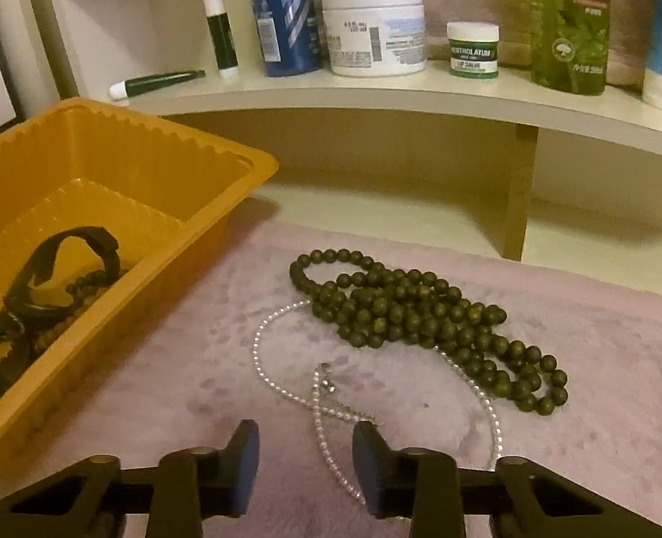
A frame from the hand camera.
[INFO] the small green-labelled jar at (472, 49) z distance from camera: 0.231 m
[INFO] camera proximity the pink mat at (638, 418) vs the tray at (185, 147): The pink mat
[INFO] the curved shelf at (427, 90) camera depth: 0.222 m
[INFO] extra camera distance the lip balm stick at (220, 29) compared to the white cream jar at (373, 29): 0.066 m
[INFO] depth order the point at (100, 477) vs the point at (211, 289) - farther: The point at (211, 289)
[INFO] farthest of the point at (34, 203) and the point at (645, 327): The point at (34, 203)
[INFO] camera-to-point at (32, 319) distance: 0.196 m
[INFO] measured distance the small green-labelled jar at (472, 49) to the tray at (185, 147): 0.197 m
